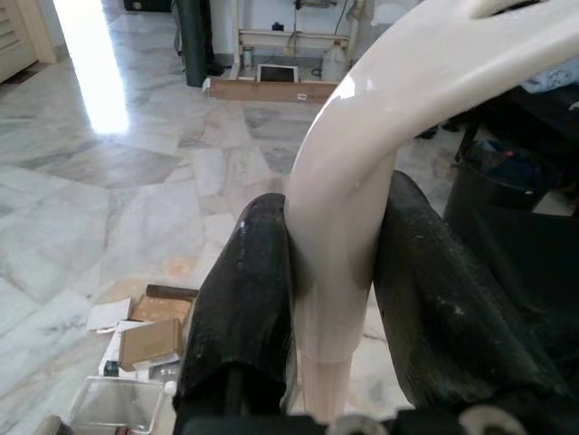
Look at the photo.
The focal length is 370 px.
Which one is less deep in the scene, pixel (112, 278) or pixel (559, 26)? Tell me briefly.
Between pixel (559, 26) and pixel (112, 278), the nearer to the camera turns out to be pixel (559, 26).

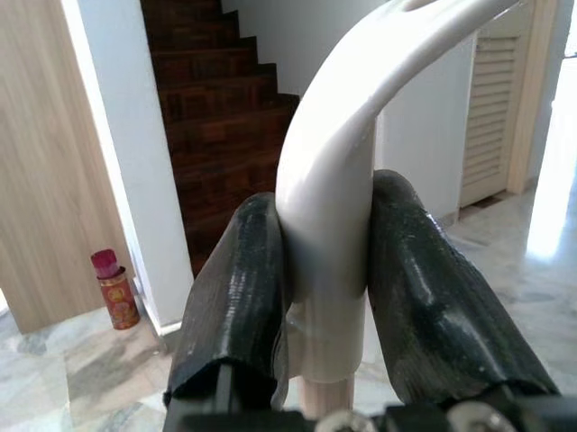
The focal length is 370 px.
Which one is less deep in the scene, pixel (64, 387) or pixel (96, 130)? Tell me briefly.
Between pixel (96, 130) and pixel (64, 387), the nearer to the camera turns out to be pixel (64, 387).

